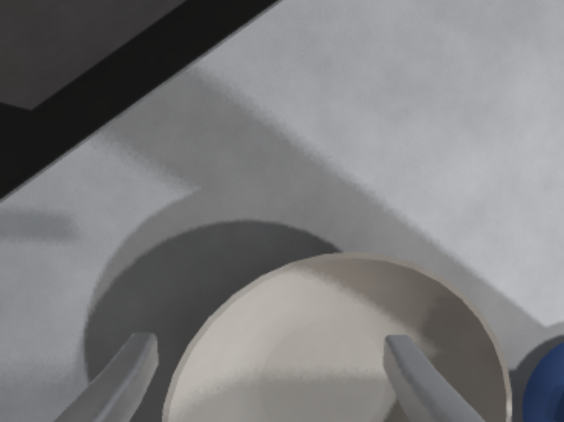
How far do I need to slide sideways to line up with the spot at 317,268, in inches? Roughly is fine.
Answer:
That's 1 in right.
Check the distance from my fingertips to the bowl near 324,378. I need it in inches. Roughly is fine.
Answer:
Close to 5 in.
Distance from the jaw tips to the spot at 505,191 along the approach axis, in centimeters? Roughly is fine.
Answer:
Approx. 13 cm.
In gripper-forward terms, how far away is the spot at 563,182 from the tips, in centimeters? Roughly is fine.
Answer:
About 13 cm, forward only.
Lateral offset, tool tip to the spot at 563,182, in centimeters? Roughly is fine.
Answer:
18 cm right, approximately.
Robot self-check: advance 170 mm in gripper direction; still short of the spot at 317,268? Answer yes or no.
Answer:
no
